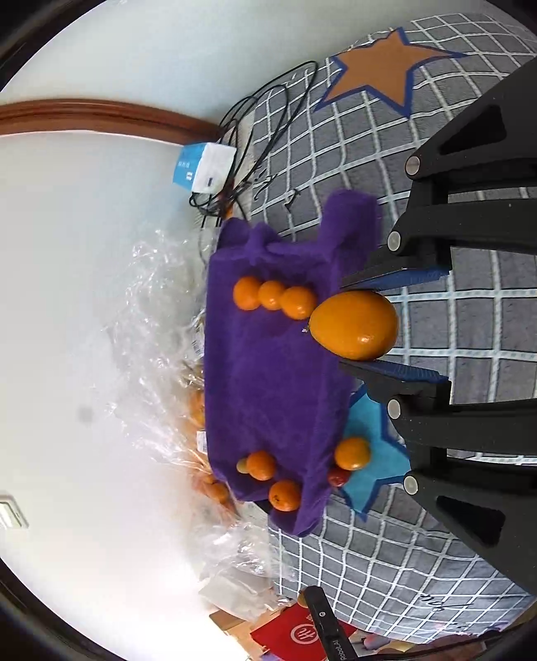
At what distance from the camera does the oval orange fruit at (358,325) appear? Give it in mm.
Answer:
The oval orange fruit at (358,325) lies at roughly 99 mm from the camera.
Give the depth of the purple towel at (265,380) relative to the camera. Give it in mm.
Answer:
The purple towel at (265,380) is at a depth of 306 mm.
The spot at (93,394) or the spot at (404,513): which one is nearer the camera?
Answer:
Of the spot at (93,394) and the spot at (404,513), the camera is closer to the spot at (404,513).
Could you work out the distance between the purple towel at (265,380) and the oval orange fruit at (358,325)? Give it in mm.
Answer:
The Euclidean distance from the purple towel at (265,380) to the oval orange fruit at (358,325) measures 223 mm.
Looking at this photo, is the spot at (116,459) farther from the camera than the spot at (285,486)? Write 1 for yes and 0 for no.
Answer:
1
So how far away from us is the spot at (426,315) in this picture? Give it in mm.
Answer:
Judging by eye, the spot at (426,315) is 173 mm from the camera.
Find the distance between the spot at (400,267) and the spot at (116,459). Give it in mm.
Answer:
The direct distance between the spot at (400,267) and the spot at (116,459) works out to 547 mm.
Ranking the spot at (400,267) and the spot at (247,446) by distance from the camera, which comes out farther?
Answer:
Of the spot at (400,267) and the spot at (247,446), the one farther from the camera is the spot at (247,446).
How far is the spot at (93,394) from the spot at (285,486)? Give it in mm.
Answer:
From the spot at (93,394) to the spot at (285,486) it is 365 mm.
